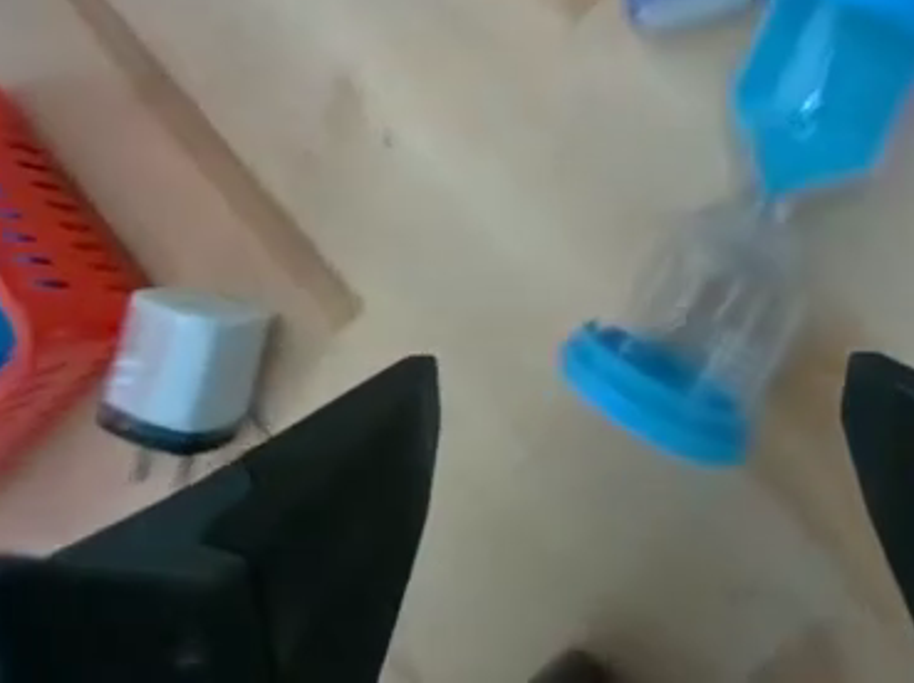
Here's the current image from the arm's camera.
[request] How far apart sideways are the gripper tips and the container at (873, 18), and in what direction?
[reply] 44 mm right, more or less.
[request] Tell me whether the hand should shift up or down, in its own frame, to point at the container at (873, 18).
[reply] Shift up.
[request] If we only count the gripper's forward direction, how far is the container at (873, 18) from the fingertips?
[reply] 55 mm forward.
